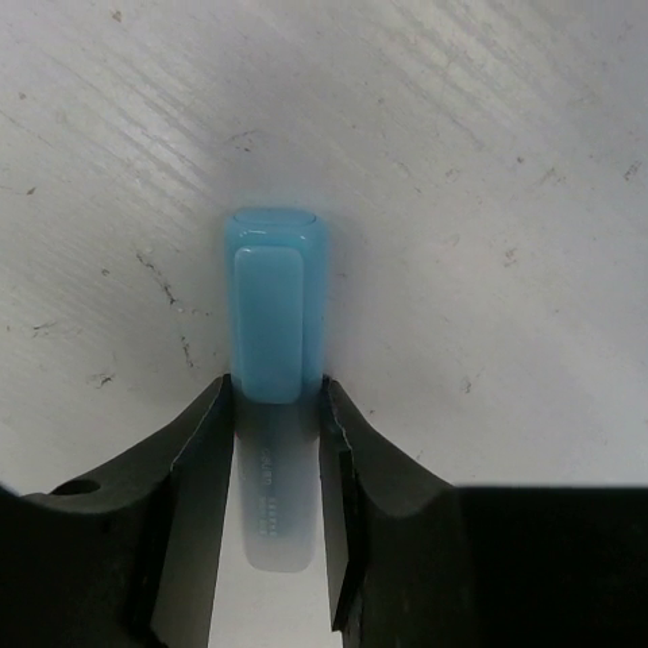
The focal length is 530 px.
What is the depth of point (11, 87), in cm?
10.9
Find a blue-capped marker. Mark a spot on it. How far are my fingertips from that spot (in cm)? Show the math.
Where the fingertips would meet: pixel (277, 391), depth ≈ 14.9 cm
Blue-capped marker: pixel (277, 249), depth ≈ 11.4 cm
Forward = object depth - fingertip depth = 11.4 - 14.9 = -3.5 cm
Right of the fingertips ≈ 0.1 cm
Down from the fingertips ≈ -3.4 cm
Total distance = √(forward² + right² + down²) = √((-3.5)² + 0.1² + (-3.4)²) = 4.9 cm
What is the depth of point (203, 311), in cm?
13.6
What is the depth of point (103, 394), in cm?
15.0
